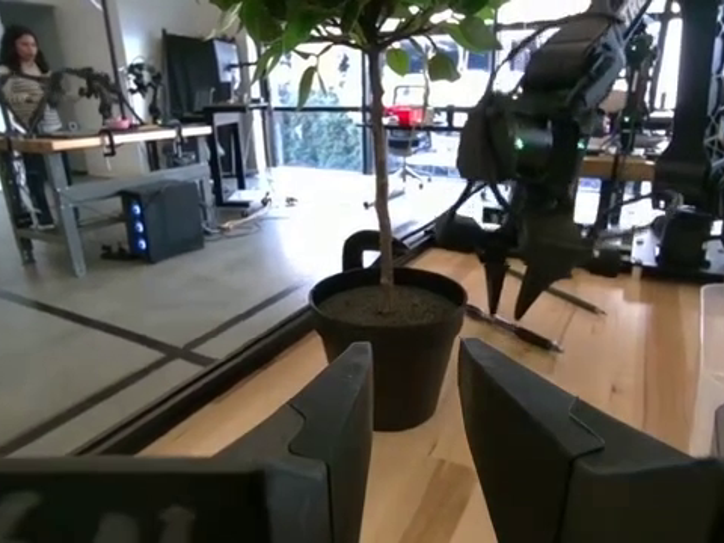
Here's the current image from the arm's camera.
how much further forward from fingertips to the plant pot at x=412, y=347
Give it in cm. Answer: 20.3 centimetres
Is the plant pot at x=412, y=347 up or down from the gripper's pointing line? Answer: Down
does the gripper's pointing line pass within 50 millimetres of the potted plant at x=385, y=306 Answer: No
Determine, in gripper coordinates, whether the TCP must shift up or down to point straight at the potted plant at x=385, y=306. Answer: Down
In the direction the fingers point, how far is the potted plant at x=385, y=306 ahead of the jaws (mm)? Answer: 260 millimetres
